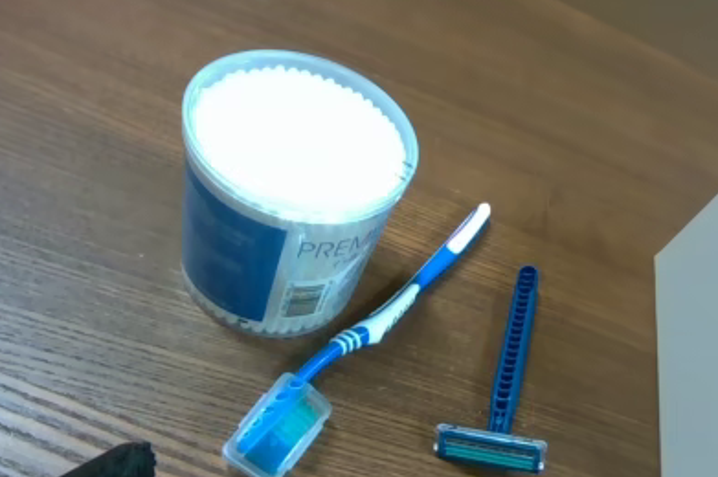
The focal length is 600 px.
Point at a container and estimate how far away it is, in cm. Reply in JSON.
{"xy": [276, 254], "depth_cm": 19.9}
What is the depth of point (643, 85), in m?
0.52
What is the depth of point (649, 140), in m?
0.46
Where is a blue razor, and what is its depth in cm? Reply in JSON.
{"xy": [489, 446], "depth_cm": 23.7}
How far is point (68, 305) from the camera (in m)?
0.22
